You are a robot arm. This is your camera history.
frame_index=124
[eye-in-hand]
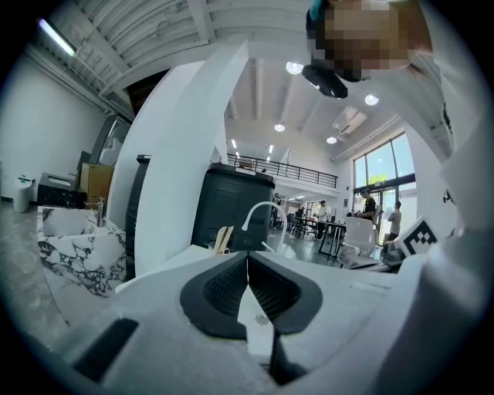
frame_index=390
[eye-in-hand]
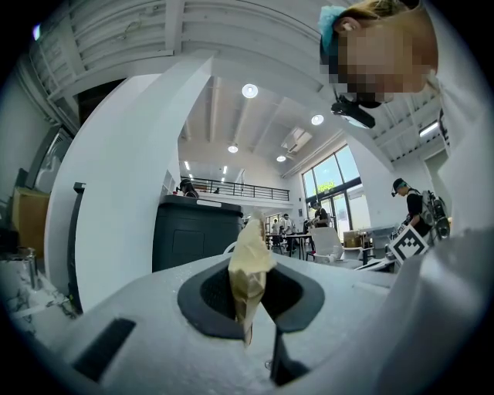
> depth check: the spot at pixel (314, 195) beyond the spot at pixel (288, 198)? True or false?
false
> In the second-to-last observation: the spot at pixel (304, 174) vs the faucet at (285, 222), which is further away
the spot at pixel (304, 174)
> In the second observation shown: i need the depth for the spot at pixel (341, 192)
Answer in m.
around 4.36 metres
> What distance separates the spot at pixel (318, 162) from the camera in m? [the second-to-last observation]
around 5.60 metres
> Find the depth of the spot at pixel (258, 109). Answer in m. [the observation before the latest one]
around 4.92 metres
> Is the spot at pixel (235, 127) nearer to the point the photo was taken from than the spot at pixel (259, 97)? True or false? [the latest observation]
false
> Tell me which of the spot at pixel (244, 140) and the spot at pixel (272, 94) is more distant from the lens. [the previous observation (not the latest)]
the spot at pixel (244, 140)
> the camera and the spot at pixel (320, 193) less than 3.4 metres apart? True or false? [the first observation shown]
false
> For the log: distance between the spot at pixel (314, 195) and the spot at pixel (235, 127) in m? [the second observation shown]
around 5.29 metres
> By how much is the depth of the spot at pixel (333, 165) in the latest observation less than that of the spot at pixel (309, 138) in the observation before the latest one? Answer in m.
0.76 metres
